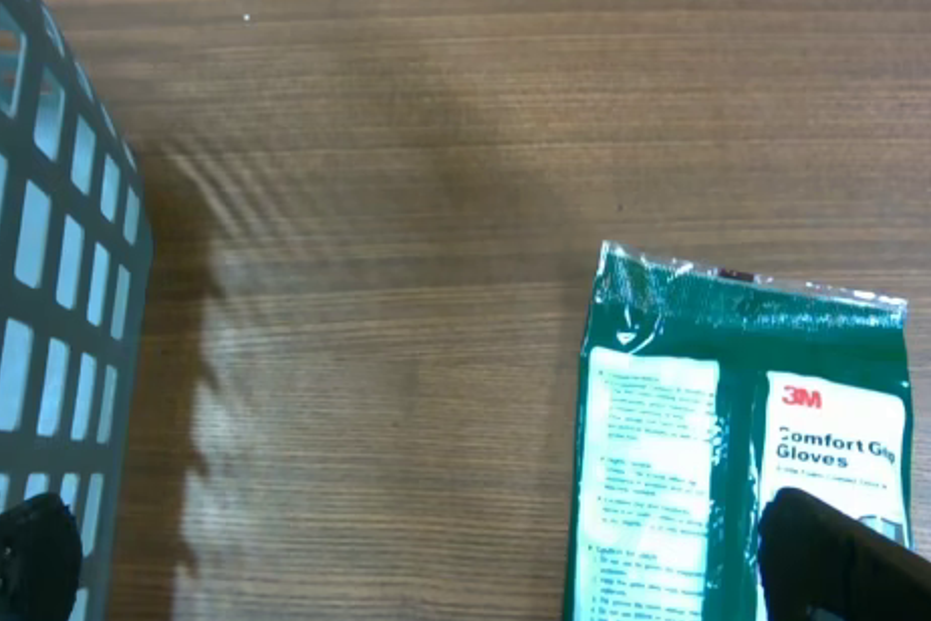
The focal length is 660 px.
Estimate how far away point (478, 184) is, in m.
0.302
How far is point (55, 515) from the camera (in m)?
0.084
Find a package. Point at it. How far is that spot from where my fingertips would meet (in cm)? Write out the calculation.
Where the fingertips would meet: pixel (416, 530), depth ≈ 9.5 cm
Package: pixel (744, 400), depth ≈ 26.0 cm
Ahead = object depth - fingertip depth = 26.0 - 9.5 = 16.5 cm
Right of the fingertips ≈ 12.9 cm
Down from the fingertips ≈ 0.7 cm
Distance = √(ahead² + right² + down²) = √(16.5² + 12.9² + 0.7²) = 21.0 cm
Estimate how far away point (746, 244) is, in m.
0.294
